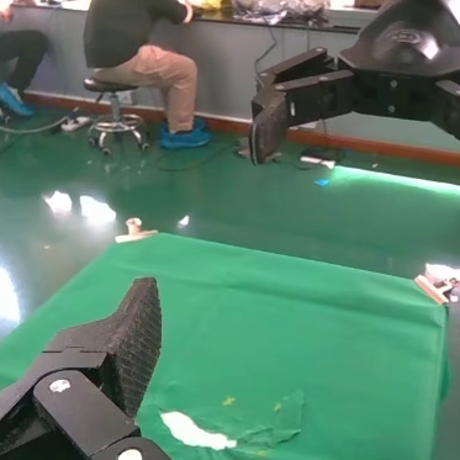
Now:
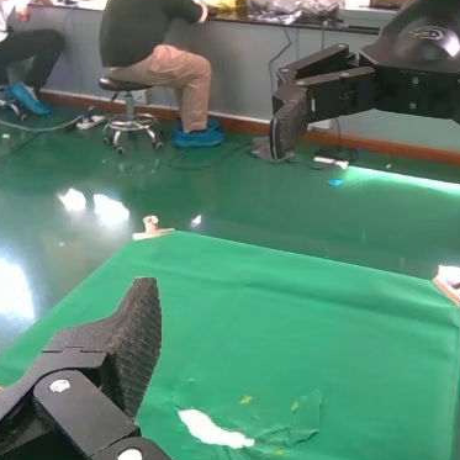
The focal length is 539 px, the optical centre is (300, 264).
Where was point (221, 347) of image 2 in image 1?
[204, 349]
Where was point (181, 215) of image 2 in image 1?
[168, 216]
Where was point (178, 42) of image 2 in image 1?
[163, 43]
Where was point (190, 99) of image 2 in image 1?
[176, 99]
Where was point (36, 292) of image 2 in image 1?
[21, 295]
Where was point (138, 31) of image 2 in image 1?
[123, 32]
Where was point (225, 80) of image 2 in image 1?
[210, 81]
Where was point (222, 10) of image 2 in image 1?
[207, 10]
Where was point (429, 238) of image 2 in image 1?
[414, 237]
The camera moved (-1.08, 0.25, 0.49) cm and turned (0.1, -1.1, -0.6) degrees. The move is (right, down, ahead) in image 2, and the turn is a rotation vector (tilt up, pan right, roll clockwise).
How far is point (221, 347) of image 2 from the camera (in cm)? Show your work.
In image 1: (204, 349)
Lens distortion: small
Corrected for the turn = (204, 349) rotated by (-0.1, 1.1, 0.6) degrees = (214, 349)
Shift in x = 214 − 221 = -7 px, too small to triangulate
Estimated depth ≈ 73.1 cm
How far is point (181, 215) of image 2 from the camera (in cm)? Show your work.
In image 1: (168, 216)
Lens distortion: small
Corrected for the turn = (168, 216) rotated by (-0.1, 1.1, 0.6) degrees = (179, 216)
Shift in x = 179 − 181 = -2 px, too small to triangulate
Estimated depth ≈ 267.1 cm
